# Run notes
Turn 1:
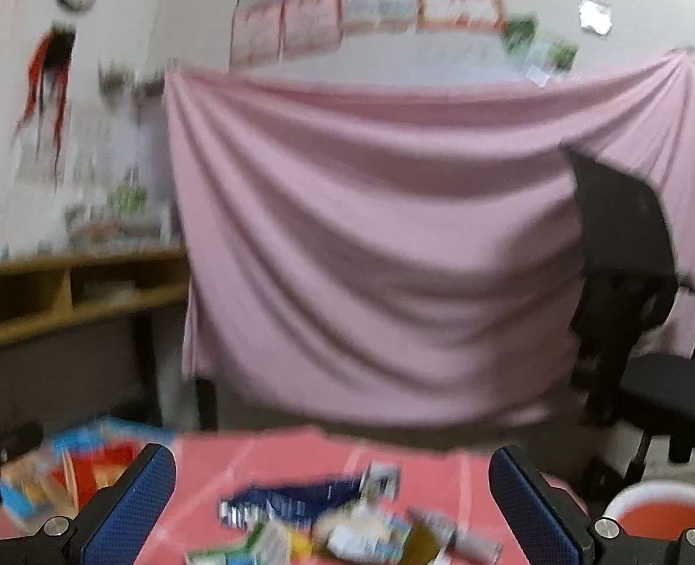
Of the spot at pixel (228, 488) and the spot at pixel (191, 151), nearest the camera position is the spot at pixel (228, 488).
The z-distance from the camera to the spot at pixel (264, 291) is 106.6 cm.
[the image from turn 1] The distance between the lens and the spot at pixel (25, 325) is 55.6 cm.
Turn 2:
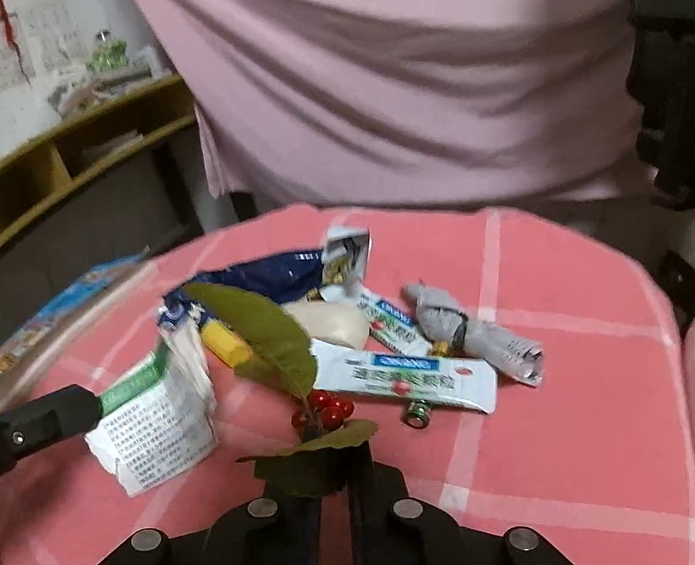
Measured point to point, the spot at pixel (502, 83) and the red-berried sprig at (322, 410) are 85.4 cm apart.
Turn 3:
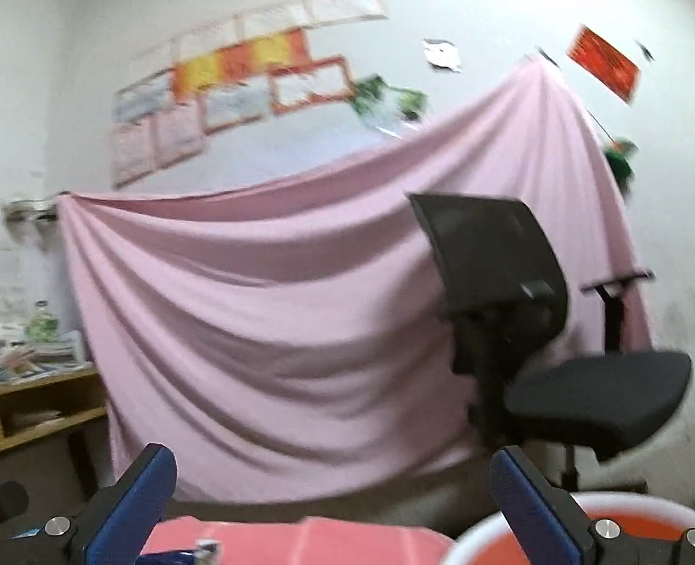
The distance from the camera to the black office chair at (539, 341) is 92.1 cm.
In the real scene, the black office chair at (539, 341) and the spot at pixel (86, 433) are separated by 159.4 cm, point to point.
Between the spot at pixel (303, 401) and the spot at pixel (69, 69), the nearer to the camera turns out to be the spot at pixel (303, 401).
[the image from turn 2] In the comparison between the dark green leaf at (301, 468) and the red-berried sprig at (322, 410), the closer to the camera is the dark green leaf.
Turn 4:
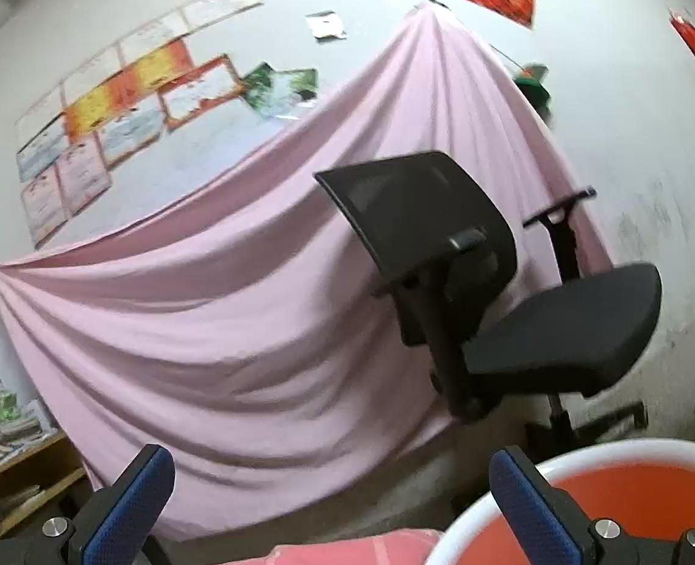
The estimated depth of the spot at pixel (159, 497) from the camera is 8.3 cm.
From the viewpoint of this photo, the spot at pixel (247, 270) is 100.1 cm away.
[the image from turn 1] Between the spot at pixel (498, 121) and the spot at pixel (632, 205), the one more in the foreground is the spot at pixel (632, 205).
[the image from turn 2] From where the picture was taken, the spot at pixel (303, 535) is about 6.4 cm away.
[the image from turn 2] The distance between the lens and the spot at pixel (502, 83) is 71.4 cm.
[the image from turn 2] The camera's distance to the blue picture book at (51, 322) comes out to 25.2 cm.
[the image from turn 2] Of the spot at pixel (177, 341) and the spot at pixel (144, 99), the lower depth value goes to the spot at pixel (177, 341).
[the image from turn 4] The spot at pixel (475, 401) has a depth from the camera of 58.2 cm.
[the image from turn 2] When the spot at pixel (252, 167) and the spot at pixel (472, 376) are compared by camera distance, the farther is the spot at pixel (252, 167).
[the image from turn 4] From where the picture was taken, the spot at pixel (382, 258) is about 71.4 cm away.
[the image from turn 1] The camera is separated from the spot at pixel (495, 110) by 91.9 cm.
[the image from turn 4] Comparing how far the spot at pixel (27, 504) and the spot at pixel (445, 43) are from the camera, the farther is the spot at pixel (445, 43).
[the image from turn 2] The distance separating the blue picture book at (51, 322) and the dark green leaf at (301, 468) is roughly 29.9 cm.
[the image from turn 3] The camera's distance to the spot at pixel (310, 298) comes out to 105.0 cm.
